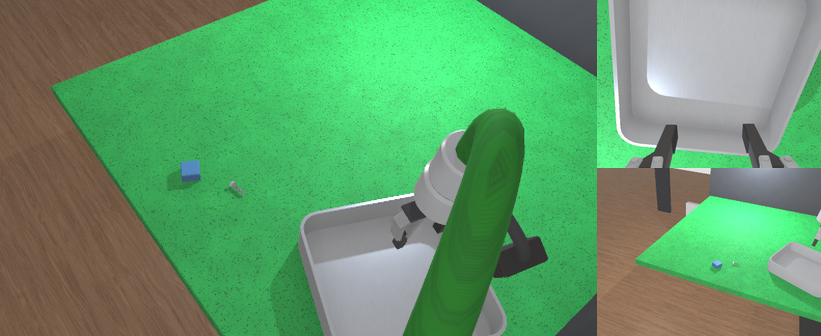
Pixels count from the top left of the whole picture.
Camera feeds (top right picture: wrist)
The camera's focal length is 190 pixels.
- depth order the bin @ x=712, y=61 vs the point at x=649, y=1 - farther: The bin @ x=712, y=61
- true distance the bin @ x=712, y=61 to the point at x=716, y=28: 5 centimeters
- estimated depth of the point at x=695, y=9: 26 centimeters
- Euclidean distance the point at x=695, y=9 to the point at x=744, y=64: 11 centimeters
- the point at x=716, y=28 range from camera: 28 centimeters
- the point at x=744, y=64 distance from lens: 30 centimeters
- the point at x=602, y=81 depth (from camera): 31 centimeters
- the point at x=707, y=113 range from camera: 35 centimeters
